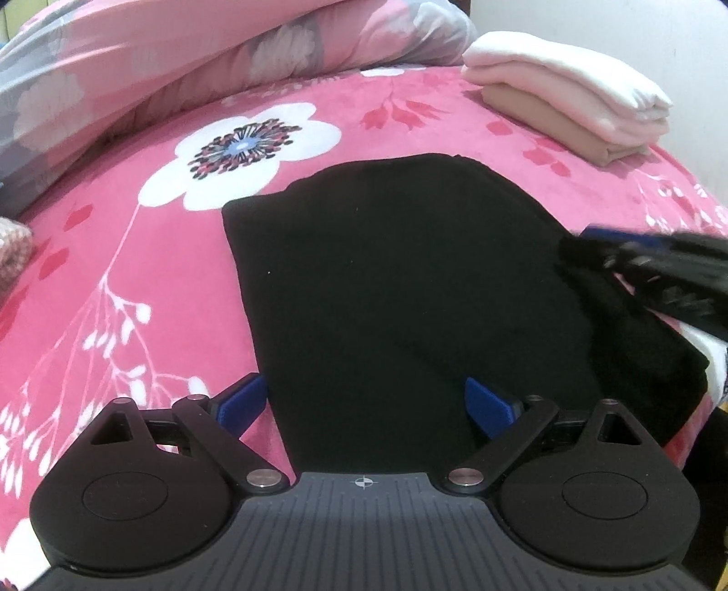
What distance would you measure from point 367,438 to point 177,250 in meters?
0.21

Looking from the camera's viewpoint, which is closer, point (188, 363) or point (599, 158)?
point (188, 363)

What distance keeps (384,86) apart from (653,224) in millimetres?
457

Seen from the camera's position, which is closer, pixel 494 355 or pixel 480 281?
pixel 494 355

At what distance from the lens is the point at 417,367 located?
159mm

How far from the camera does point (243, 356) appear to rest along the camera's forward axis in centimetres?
18.0

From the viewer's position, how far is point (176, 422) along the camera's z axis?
8.3 cm

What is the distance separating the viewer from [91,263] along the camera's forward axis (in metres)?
0.25

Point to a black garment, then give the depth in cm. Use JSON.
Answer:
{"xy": [401, 291], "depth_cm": 18.6}

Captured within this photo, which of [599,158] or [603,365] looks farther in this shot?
[599,158]

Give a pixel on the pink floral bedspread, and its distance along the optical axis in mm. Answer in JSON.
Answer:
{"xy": [137, 282], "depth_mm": 226}

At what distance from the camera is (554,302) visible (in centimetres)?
17.6

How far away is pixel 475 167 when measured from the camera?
0.26 m

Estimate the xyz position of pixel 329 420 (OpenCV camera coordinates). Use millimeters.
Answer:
(-17, 53, 146)

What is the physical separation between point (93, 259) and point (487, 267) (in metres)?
0.34

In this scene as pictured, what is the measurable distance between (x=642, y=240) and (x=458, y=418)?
0.13 metres

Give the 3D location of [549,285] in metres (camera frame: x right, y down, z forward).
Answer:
(0.109, -0.010, 0.183)

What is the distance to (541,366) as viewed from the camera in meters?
0.15

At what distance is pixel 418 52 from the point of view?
0.58 meters
